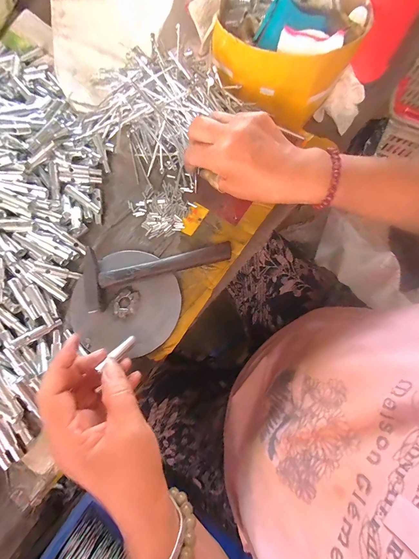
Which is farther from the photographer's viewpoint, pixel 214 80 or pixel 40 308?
pixel 214 80

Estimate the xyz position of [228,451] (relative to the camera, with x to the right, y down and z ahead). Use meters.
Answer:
(0.029, 0.263, 0.391)

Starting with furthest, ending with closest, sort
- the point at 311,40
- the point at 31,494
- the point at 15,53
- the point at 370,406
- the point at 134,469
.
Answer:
the point at 15,53 → the point at 311,40 → the point at 31,494 → the point at 370,406 → the point at 134,469

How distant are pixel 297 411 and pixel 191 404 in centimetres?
20.3

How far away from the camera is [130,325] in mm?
295

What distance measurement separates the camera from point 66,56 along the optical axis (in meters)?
0.402

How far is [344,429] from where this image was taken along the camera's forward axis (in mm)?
229

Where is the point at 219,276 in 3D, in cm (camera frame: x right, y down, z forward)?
(1.2, -0.4, 31.8)

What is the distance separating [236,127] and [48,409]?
0.989 feet

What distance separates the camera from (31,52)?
40.6 centimetres

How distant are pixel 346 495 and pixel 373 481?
0.028 meters

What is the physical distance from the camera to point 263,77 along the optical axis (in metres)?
0.321

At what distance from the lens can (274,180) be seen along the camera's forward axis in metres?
0.274

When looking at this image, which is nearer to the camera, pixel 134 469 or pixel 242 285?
pixel 134 469

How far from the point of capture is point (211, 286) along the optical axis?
1.029 ft

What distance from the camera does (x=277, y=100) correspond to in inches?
13.41

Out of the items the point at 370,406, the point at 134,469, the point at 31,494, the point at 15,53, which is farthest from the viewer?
the point at 15,53

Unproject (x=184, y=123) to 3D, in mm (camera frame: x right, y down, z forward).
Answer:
(-32, -202, 331)

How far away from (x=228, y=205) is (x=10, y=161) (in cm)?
26.1

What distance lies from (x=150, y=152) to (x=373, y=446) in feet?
1.317

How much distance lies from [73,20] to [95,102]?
18.2 cm

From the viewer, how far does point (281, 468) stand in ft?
0.836

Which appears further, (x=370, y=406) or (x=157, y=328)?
(x=157, y=328)
